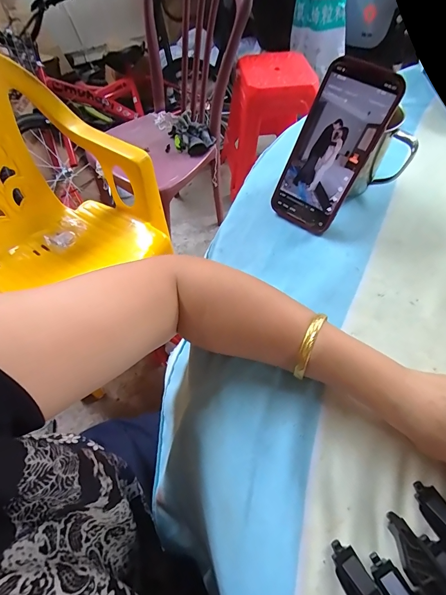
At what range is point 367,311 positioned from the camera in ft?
1.07

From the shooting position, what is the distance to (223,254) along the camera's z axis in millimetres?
375

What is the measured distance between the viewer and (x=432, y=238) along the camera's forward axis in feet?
1.23

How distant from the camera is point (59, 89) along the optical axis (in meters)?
1.45

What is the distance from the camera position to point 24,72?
0.84 m

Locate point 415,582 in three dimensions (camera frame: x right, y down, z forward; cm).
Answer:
(12.2, 18.2, 20.5)

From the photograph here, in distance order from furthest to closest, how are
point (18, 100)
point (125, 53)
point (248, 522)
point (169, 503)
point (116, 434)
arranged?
point (125, 53) > point (18, 100) > point (116, 434) > point (169, 503) > point (248, 522)

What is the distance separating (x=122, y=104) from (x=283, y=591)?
188.3 cm

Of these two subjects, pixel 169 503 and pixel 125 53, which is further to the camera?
pixel 125 53

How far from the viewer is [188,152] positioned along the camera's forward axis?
1.11 metres

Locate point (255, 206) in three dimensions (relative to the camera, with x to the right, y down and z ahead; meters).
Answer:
(0.042, -0.114, 0.408)

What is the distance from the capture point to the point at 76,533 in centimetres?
22.6

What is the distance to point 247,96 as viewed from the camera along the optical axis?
1.31m

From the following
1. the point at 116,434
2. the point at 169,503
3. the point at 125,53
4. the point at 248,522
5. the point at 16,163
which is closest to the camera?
the point at 248,522

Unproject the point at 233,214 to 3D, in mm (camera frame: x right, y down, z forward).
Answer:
(13, -104, 405)

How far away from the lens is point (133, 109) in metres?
1.64

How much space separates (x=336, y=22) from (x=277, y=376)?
2.06 metres

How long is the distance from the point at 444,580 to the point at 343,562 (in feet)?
0.20

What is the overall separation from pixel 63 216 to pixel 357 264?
0.98 metres

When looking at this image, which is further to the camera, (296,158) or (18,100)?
(18,100)

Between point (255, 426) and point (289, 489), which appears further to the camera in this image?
point (255, 426)

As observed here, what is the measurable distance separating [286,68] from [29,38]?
3.636ft

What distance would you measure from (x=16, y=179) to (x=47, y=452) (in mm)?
1031
